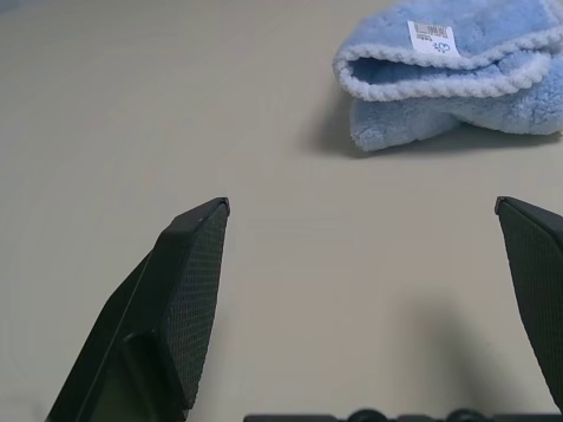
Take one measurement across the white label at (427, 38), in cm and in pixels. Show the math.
Real size ≈ 2.0 cm
Edges: (410, 36), (453, 42)
Apparent size = √((453 - 410)² + (42 - 36)²) = 43 px
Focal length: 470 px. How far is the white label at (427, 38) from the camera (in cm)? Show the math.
Depth = focal length · real size / apparent size = 470 · 2.0 / 43 = 21.9 cm
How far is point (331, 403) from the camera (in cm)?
13.3
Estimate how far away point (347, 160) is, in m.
0.229
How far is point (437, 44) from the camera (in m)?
0.208
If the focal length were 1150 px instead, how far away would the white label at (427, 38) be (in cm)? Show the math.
Depth = focal length · real size / apparent size = 1150 · 2.0 / 43 = 53.5 cm
